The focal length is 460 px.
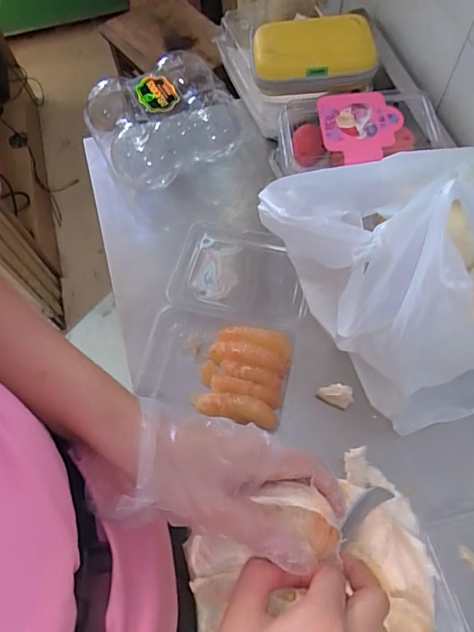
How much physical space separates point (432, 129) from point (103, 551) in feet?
1.763

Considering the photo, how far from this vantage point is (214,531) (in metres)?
0.285

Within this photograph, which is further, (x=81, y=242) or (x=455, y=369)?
(x=81, y=242)

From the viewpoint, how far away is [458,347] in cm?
33.3

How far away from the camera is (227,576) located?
314 mm

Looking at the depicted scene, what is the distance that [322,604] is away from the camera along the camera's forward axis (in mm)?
257

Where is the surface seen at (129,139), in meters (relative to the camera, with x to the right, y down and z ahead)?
(-0.156, -0.256, 0.662)

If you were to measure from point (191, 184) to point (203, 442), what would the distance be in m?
0.472

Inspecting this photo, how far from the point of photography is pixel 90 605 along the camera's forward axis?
0.278 meters

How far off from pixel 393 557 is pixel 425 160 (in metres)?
0.363

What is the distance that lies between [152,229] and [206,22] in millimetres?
931

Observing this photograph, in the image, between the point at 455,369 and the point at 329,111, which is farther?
the point at 329,111

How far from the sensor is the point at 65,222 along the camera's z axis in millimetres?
1600

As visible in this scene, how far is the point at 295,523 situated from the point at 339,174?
0.890ft

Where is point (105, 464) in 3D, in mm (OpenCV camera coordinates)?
(-96, 108, 342)

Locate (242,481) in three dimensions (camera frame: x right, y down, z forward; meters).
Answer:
(0.003, 0.104, 0.296)

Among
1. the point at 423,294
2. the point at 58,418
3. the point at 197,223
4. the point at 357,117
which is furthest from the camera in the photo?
the point at 197,223

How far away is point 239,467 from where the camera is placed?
294 millimetres

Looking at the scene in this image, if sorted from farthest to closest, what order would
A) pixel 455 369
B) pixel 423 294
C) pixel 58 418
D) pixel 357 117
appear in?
1. pixel 357 117
2. pixel 455 369
3. pixel 58 418
4. pixel 423 294

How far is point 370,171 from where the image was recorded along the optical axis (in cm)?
39.1

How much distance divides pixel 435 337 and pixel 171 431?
187 millimetres

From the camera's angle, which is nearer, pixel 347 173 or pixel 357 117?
pixel 347 173

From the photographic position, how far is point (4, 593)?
206 millimetres
